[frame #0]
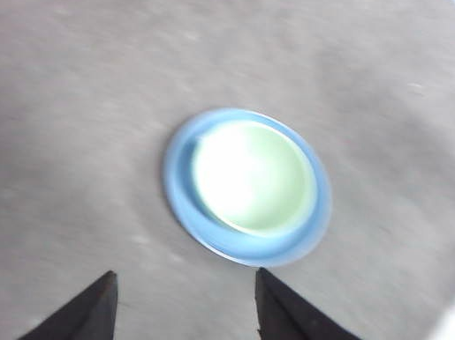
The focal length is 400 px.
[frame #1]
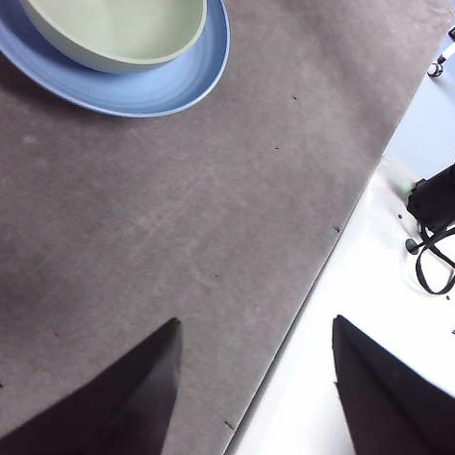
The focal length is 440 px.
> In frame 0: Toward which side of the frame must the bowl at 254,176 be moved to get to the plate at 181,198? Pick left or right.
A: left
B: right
A
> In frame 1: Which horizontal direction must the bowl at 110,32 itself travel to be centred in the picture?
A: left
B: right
B
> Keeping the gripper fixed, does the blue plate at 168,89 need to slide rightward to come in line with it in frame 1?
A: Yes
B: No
A
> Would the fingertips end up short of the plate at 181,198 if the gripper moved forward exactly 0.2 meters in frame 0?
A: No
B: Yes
B
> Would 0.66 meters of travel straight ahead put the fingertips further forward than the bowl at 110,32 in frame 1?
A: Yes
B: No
A
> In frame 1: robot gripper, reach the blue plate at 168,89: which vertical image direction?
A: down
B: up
B
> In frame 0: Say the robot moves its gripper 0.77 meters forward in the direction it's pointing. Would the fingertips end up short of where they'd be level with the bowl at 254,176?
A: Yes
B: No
B
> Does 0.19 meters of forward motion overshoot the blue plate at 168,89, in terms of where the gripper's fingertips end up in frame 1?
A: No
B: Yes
A
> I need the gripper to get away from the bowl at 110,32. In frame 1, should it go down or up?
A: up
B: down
B
